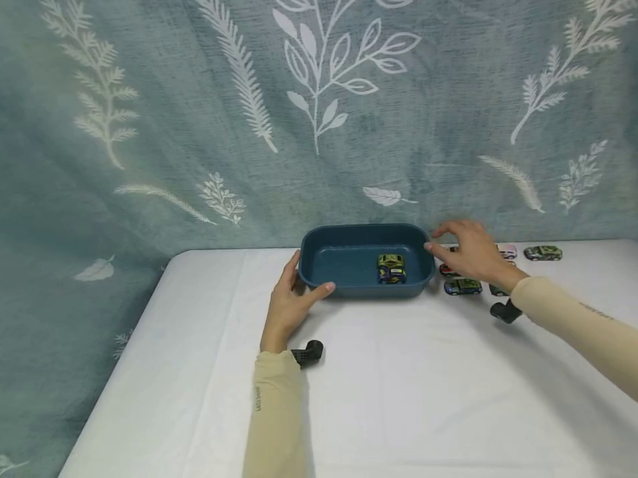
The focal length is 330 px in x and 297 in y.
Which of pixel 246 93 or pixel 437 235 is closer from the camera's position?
pixel 246 93

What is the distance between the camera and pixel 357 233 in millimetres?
707

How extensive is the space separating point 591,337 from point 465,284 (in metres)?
0.221

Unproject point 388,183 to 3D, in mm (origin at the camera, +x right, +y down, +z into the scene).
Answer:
(120, -107, 564)

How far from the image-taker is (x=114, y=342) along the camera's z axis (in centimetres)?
61.6

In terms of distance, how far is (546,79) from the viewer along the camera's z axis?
1.323 ft

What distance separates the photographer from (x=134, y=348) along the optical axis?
60.0 centimetres

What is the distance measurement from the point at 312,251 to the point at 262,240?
0.116 m

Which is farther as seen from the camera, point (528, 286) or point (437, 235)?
point (437, 235)

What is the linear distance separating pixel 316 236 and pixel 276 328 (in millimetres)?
258

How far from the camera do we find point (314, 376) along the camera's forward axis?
1.709 ft

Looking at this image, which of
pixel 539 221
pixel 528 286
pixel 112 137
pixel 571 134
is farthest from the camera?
pixel 539 221

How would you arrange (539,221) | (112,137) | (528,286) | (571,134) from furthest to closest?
(539,221) → (112,137) → (571,134) → (528,286)

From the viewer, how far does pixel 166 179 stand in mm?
595

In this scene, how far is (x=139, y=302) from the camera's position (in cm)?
66.7

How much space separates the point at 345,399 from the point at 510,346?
0.277 meters

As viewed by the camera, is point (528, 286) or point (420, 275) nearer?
point (528, 286)

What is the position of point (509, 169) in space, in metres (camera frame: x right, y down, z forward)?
(0.303, -0.123, 0.513)

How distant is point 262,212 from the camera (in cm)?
64.5

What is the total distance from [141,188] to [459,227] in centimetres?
55.9

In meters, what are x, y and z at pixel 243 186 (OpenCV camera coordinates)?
(-0.133, -0.103, 0.588)

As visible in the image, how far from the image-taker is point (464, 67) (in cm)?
39.2

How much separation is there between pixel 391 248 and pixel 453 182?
7.69 inches
